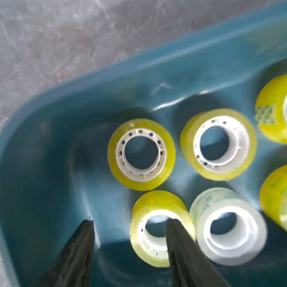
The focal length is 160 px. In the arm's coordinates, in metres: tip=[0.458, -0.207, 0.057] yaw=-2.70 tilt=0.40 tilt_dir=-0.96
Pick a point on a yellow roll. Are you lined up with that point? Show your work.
Yellow roll: at (144, 248)
Spot straight below the gripper: (130, 199)
Error right in the picture ≈ 0.012 m
Error up in the picture ≈ -0.029 m
Picture right, in the arm's axes = (cos(yaw), sin(yaw)) = (cos(-2.70), sin(-2.70)) = (-0.904, -0.427)
Picture up, in the arm's axes = (-sin(yaw), cos(yaw)) = (0.427, -0.904)
Move = error right × picture right + error up × picture up = 0.012 × (-0.904, -0.427) + (-0.029) × (0.427, -0.904) = (-0.023, 0.021) m
Goal = tip + move = (0.458, -0.207) + (-0.023, 0.021) = (0.435, -0.186) m
Distance to move = √((-0.023)² + 0.021²) = 0.031 m
Lined up (within 0.02 m)? 0.031 ≥ 0.02, so no
